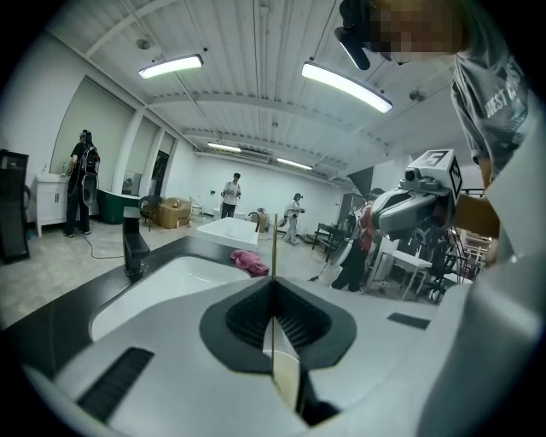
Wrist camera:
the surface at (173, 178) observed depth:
12.1 feet
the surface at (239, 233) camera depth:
8.5 feet
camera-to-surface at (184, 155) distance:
12.7 feet
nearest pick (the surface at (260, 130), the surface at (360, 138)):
The surface at (360, 138)
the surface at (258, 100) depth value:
6.0 feet
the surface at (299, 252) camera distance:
11.2 feet
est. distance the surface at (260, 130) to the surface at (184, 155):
10.0 feet
